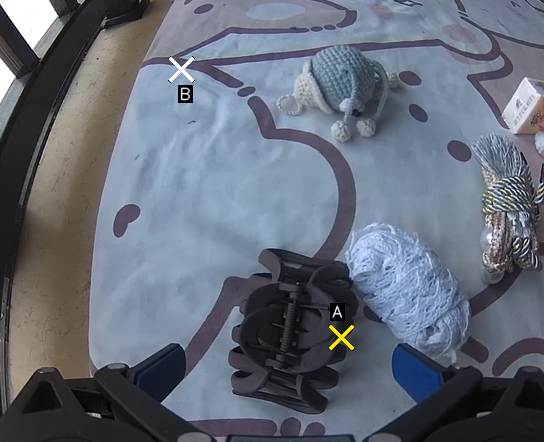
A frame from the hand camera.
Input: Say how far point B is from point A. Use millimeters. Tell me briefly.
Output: Point B and point A are 282 mm apart.
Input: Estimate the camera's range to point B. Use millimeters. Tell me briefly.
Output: Point B has a depth from the camera of 290 mm.
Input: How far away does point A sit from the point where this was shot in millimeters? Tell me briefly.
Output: The distance between the lens and point A is 166 mm.
